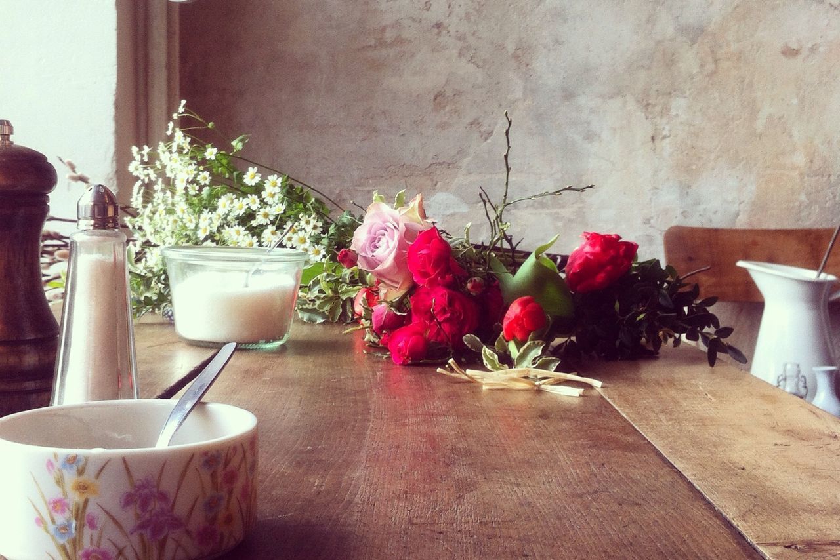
the depth at the glass salt shaker seen at 96,309?
(A) 472 mm (B) 1099 mm (C) 720 mm (D) 1676 mm
=> C
Depth estimate for the raffia straw tie, please.
(A) 2511 mm (B) 1489 mm (C) 884 mm (D) 4232 mm
=> C
Range to the bouquet of flowers seen at 508,293?
(A) 312 mm (B) 978 mm (C) 552 mm (D) 1732 mm
=> B
please estimate depth for the daisy cluster
(A) 271 mm (B) 443 mm (C) 1181 mm (D) 723 mm
=> C
Is it the case that the metal spoon in bowl seen at 194,394 lies farther from the camera than the spot at pixel 629,330?
(A) No (B) Yes
=> A
I want to know how far the glass jar is from the camera.
(A) 1002 mm (B) 102 mm (C) 468 mm (D) 218 mm
=> A
please estimate depth for the spot at pixel 804,376
(A) 1498 mm (B) 1056 mm
=> A
